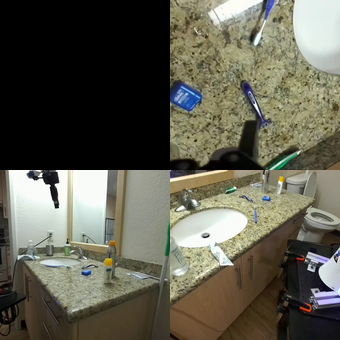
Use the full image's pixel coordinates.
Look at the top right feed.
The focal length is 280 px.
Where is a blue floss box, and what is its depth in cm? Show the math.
Location: (184, 96)
Opposite edges: (178, 106), (189, 86)
Span in pixels = sqrt((189 - 178)^2 + (106 - 86)^2) = 23 px
Real span ≈ 4.2 cm
Distance from the camera = focal length * real span / span in pixels = 280 * 4.2 / 23 = 51.1 cm
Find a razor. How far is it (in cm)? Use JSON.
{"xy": [255, 102], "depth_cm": 57.2}
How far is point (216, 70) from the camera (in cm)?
51.9
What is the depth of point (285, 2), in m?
0.503
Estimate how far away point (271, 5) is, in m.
0.494
